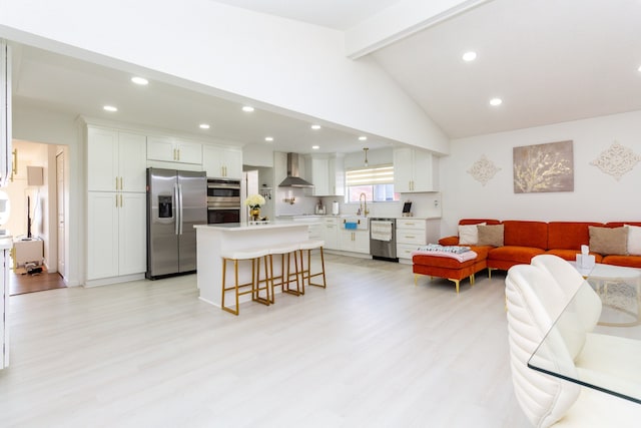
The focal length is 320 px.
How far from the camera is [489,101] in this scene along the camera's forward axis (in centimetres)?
462

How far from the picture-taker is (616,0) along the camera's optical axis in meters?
2.89

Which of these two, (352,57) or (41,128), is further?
(41,128)

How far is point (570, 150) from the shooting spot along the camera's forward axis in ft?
15.9

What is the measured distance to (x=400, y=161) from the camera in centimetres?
643

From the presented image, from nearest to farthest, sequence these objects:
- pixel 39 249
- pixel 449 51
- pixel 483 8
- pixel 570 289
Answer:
1. pixel 570 289
2. pixel 483 8
3. pixel 449 51
4. pixel 39 249

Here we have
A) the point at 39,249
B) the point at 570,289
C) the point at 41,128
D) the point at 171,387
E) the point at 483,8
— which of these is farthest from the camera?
the point at 39,249

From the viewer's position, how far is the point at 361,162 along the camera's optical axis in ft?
25.4

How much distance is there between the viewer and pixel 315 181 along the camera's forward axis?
7.93m

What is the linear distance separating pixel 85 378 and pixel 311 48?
10.9 ft

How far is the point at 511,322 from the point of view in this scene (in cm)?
117

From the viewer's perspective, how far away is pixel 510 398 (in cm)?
186

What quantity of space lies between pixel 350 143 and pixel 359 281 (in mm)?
3090

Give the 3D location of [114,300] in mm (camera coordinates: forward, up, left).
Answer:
(3920, -1053, 2515)

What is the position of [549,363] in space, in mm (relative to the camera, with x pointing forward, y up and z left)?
(1003, -467, -716)

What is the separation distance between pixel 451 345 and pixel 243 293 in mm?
2127

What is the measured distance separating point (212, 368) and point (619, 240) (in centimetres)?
494

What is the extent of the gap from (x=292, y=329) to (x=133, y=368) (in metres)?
1.27

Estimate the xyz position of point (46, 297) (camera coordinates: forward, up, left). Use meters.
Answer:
(4.07, -1.06, 3.48)

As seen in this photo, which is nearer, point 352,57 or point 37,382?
point 37,382

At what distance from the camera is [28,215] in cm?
783

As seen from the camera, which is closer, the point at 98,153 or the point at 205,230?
the point at 205,230

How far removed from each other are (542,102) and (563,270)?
12.2ft
